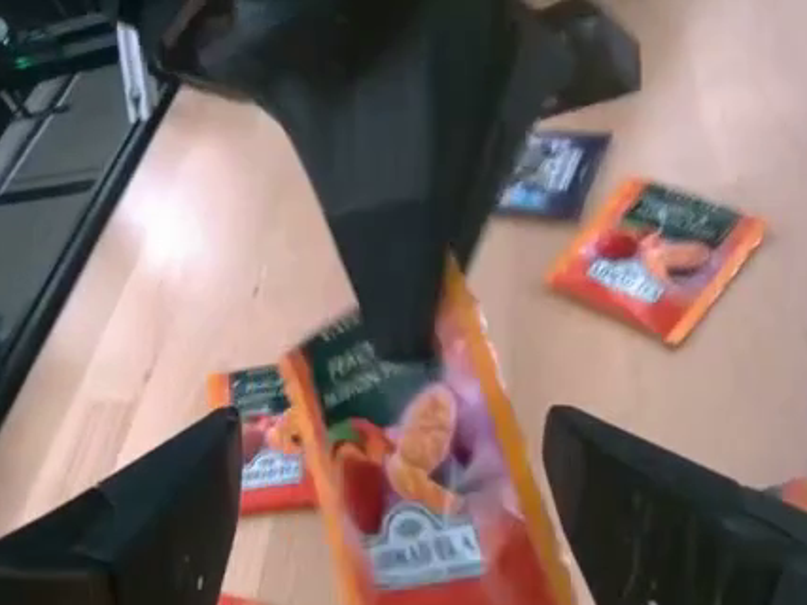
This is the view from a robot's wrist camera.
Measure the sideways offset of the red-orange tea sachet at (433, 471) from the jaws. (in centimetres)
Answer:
1.2 cm to the right.
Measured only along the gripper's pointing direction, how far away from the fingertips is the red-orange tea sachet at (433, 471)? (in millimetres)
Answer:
Close to 18 mm.
